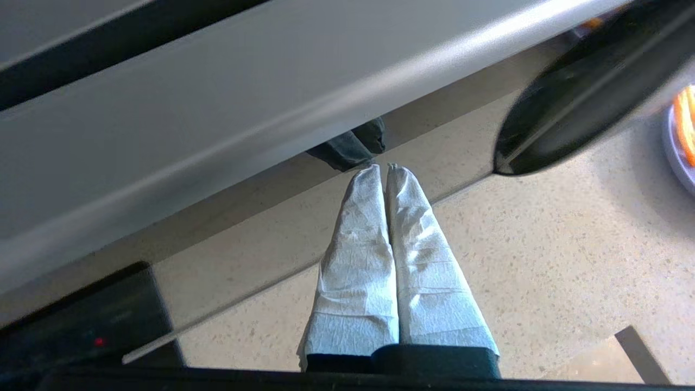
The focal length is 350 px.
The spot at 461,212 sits 34.5 centimetres from the camera.
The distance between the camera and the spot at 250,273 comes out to 33.6 centimetres.
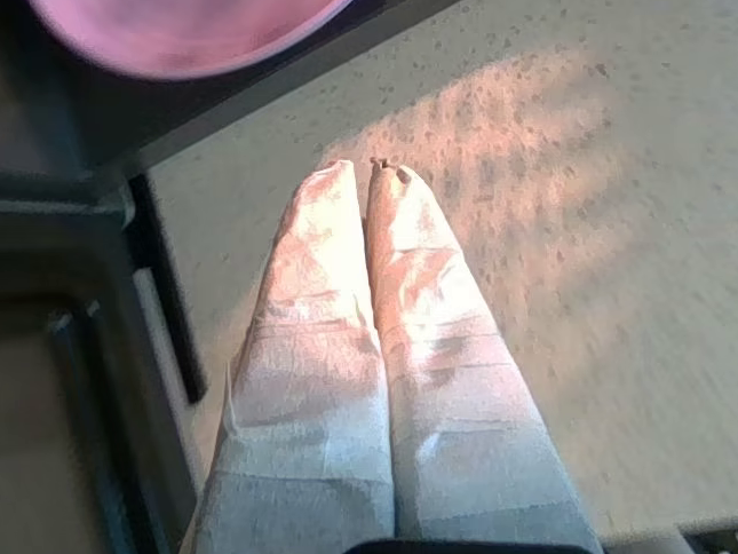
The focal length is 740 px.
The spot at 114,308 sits 35.8 centimetres from the camera.
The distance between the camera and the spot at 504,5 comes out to 31.8 centimetres.
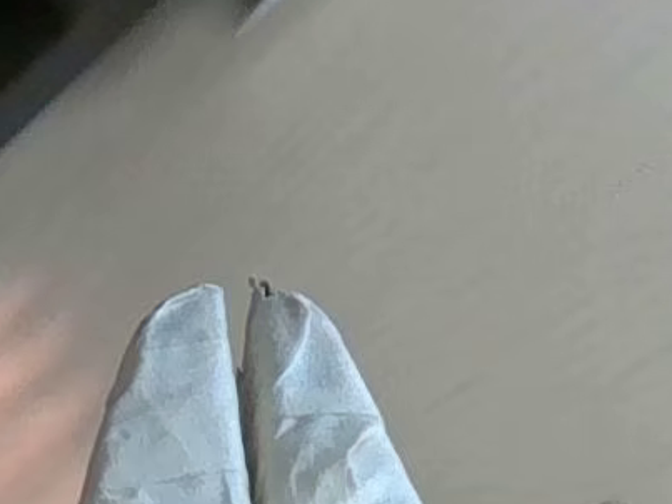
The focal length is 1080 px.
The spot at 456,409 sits 40.2 centimetres from the camera.
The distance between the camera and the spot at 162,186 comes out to 42.1 centimetres.
